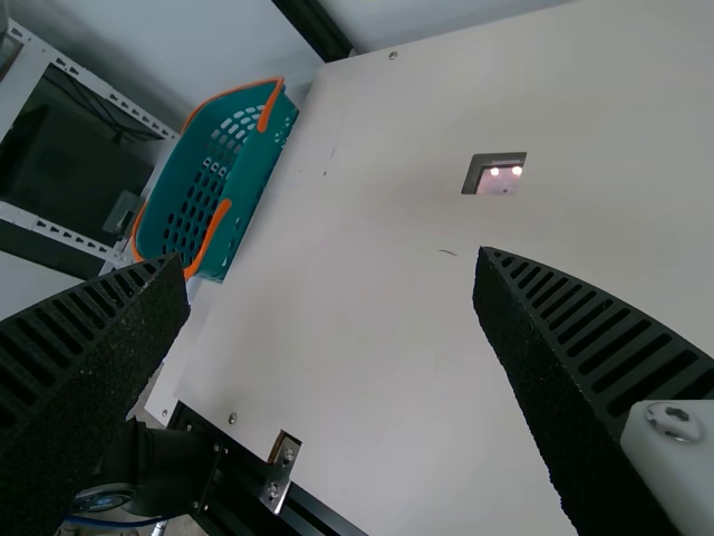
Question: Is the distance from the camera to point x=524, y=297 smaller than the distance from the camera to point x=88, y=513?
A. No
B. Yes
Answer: B.

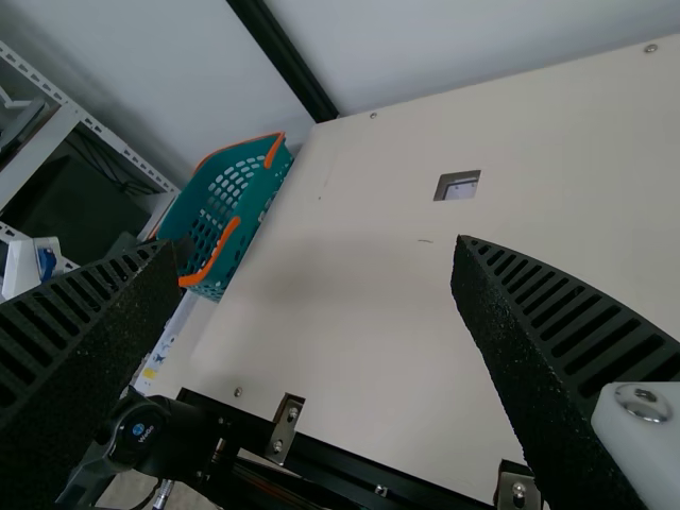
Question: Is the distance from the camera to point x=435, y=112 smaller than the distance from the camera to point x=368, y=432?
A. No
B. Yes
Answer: A.

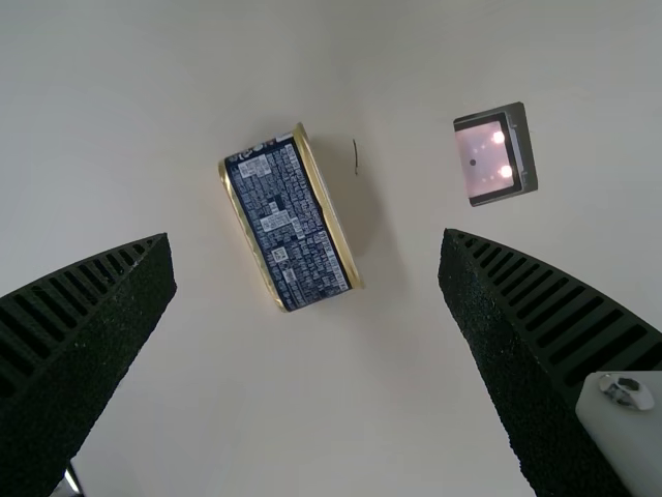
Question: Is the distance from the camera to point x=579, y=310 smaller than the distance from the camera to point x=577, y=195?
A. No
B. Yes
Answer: B.

